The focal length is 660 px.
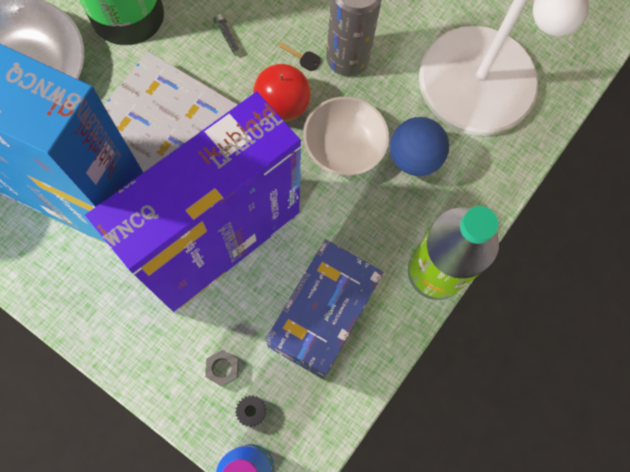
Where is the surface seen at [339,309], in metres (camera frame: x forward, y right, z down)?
(0.644, 0.024, 0.072)

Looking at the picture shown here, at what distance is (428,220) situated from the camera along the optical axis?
75.1 centimetres

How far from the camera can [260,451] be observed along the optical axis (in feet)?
1.904

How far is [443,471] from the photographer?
126.4 cm

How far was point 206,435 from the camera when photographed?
67.9cm

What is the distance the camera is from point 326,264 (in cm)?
65.7

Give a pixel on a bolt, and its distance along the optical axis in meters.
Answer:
(226,33), 0.797 meters

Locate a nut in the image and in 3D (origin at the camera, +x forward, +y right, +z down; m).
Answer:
[212, 363], at (0.683, -0.105, 0.131)

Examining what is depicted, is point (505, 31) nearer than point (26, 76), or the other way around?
point (26, 76)

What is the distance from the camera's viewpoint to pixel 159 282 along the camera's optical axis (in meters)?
0.594

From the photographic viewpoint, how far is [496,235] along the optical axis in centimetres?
60.3

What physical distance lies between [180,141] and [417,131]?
258 millimetres

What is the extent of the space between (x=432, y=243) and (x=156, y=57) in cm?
38.5

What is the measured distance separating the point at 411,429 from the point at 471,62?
76.7 centimetres

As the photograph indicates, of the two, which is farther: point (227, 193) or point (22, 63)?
point (227, 193)

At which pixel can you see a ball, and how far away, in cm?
(419,146), 70.7 cm

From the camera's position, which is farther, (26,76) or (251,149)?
(251,149)

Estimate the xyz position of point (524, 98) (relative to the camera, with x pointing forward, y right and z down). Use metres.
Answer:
(0.783, 0.251, -0.165)

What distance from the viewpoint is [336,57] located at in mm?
764

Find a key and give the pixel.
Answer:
[305,58]

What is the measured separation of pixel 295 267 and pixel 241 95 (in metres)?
0.220
